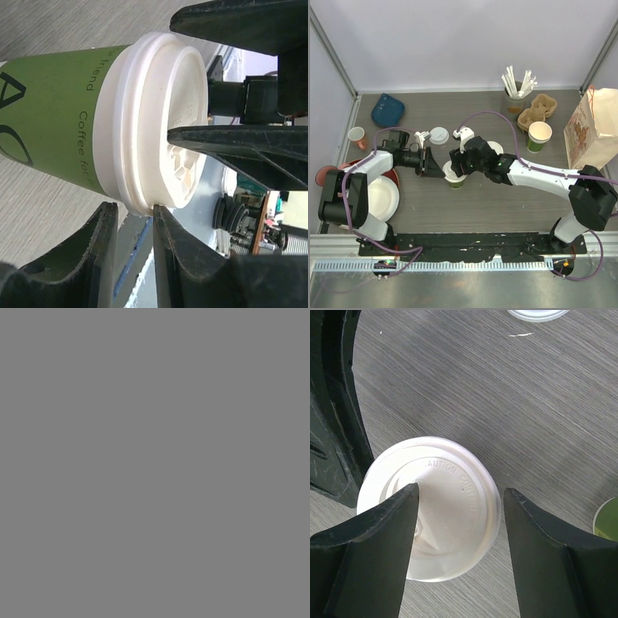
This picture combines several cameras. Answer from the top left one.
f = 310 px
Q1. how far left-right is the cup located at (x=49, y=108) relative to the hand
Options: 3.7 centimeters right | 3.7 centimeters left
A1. 3.7 centimeters left

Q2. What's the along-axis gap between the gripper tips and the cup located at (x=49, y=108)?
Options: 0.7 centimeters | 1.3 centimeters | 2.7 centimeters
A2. 2.7 centimeters

